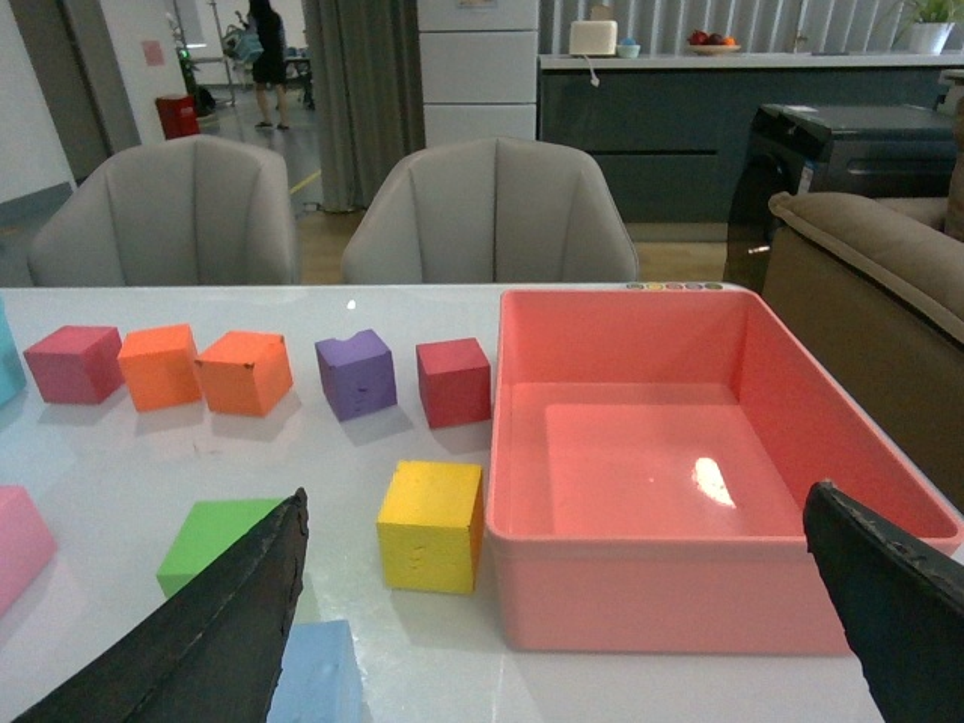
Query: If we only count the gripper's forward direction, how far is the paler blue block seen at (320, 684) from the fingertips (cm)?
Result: Roughly 9.3cm.
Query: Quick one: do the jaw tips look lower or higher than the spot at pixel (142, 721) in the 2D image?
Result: Higher.
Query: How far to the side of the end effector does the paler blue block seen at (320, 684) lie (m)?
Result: 0.086m left.
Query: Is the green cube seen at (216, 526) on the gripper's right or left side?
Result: Left.
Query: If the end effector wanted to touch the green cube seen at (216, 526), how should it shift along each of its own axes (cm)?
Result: 17.4cm left; 19.9cm down; 19.4cm forward.
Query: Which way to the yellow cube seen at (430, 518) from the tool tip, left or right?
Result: Left.
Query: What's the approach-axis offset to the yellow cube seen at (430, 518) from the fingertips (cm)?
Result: Roughly 20.2cm.
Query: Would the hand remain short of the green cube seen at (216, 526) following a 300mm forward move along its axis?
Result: No.
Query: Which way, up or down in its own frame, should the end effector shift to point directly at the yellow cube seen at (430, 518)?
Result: Down.
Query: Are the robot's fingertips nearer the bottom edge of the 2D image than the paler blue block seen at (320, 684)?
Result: No.
